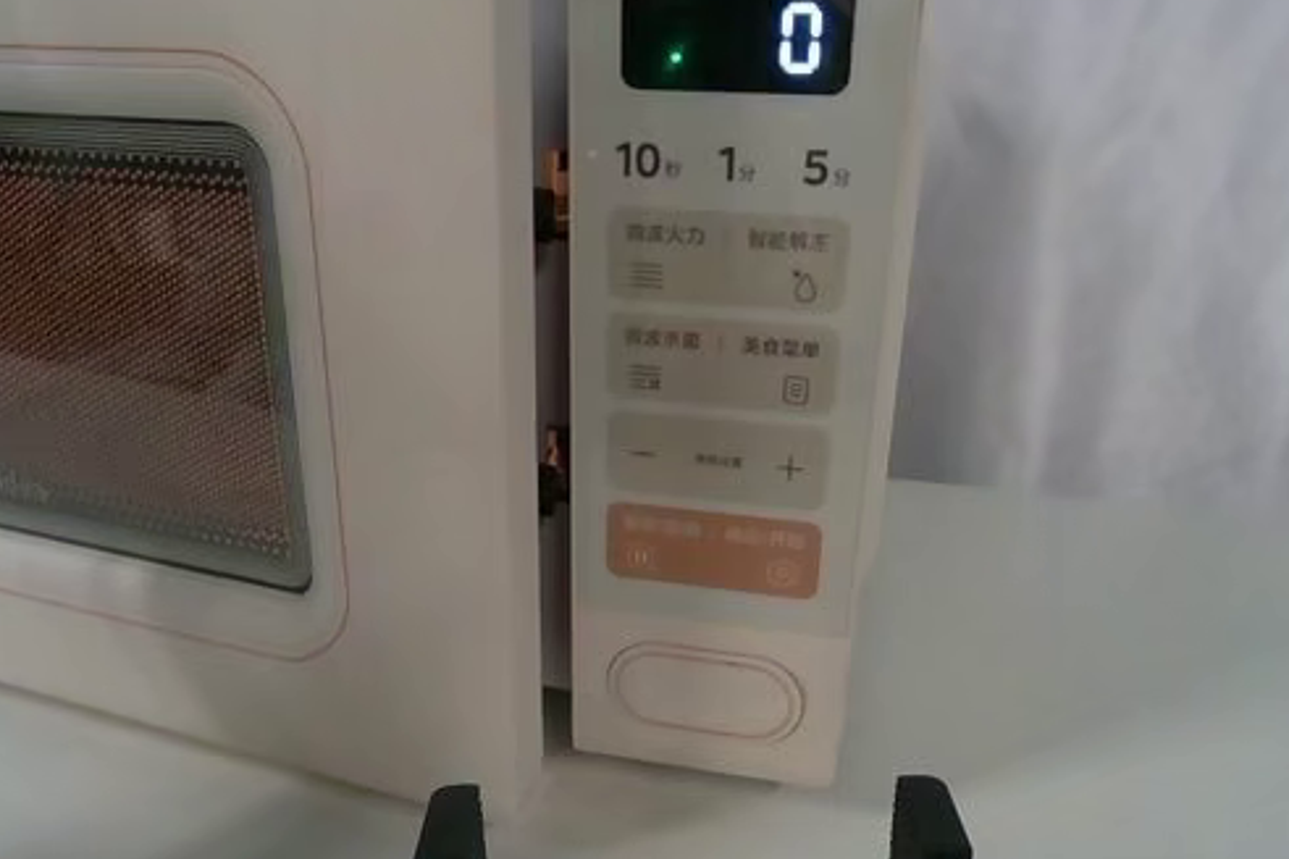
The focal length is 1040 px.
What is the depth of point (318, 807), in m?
0.313
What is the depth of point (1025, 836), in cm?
31.1
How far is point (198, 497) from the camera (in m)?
0.285
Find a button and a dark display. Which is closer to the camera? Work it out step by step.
Button: pixel (678, 686), depth ≈ 30.1 cm
Dark display: pixel (697, 35), depth ≈ 23.5 cm
Compare the depths: 23.5 < 30.1
Closer: dark display
